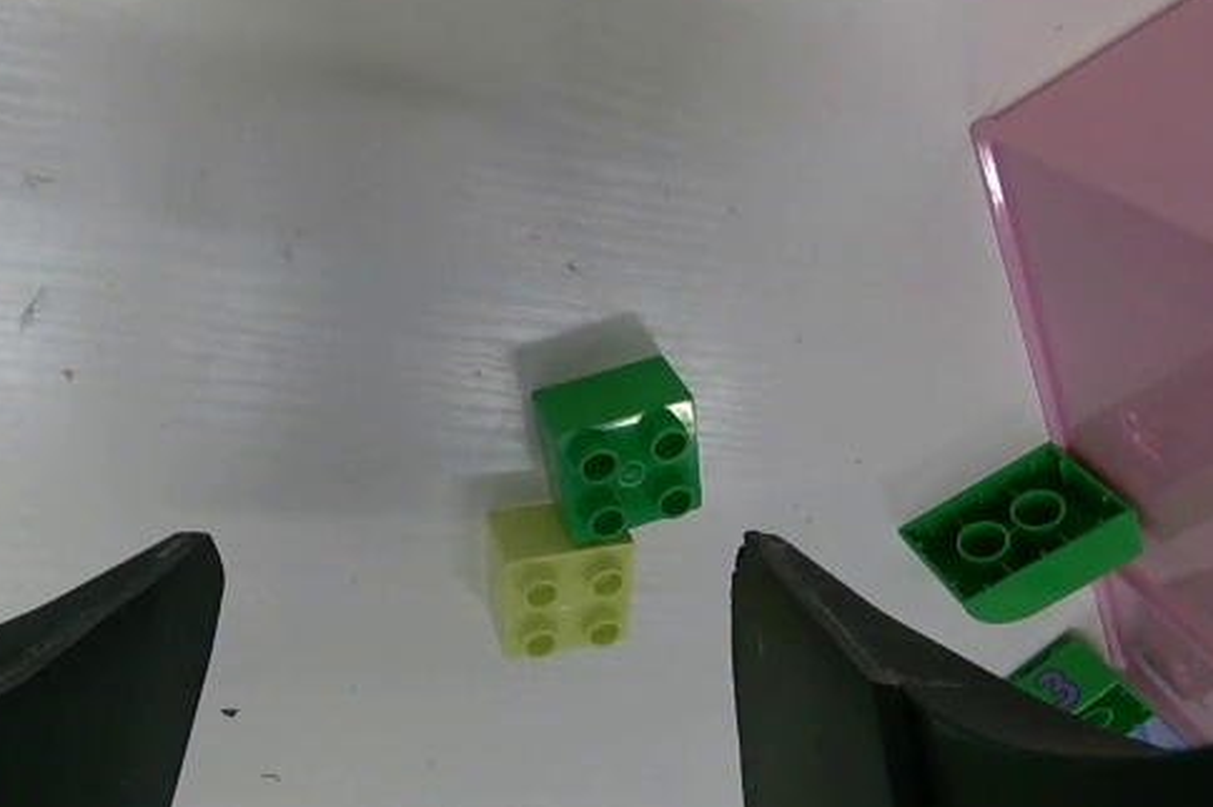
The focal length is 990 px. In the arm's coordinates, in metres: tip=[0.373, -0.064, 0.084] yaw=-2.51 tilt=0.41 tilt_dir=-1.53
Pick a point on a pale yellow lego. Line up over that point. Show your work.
Pale yellow lego: pixel (562, 575)
Where the gripper would land: (375, 360)
Gap right in the picture ≈ 0.039 m
Gap up in the picture ≈ -0.051 m
Picture right, in the arm's axes = (cos(yaw), sin(yaw)) = (cos(-2.51), sin(-2.51)) = (-0.807, -0.590)
Picture up, in the arm's axes = (-sin(yaw), cos(yaw)) = (0.590, -0.807)
Move = gap right × picture right + gap up × picture up = 0.039 × (-0.807, -0.590) + (-0.051) × (0.590, -0.807) = (-0.062, 0.018) m
Target = tip + move = (0.373, -0.064) + (-0.062, 0.018) = (0.311, -0.046) m
Length of the move = √((-0.062)² + 0.018²) = 0.065 m
Already lined up (within 0.02 m)? 0.065 ≥ 0.02, so no
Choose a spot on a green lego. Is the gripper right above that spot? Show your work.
Green lego: pixel (620, 444)
Where the gripper would land: (375, 360)
Gap right in the picture ≈ 0.048 m
Gap up in the picture ≈ -0.015 m
Picture right, in the arm's axes = (cos(yaw), sin(yaw)) = (cos(-2.51), sin(-2.51)) = (-0.807, -0.590)
Picture up, in the arm's axes = (-sin(yaw), cos(yaw)) = (0.590, -0.807)
Move = gap right × picture right + gap up × picture up = 0.048 × (-0.807, -0.590) + (-0.015) × (0.590, -0.807) = (-0.048, -0.016) m
Target = tip + move = (0.373, -0.064) + (-0.048, -0.016) = (0.325, -0.080) m
Length of the move = √((-0.048)² + (-0.016)²) = 0.051 m
Lined up (within 0.02 m)? 0.051 ≥ 0.02, so no
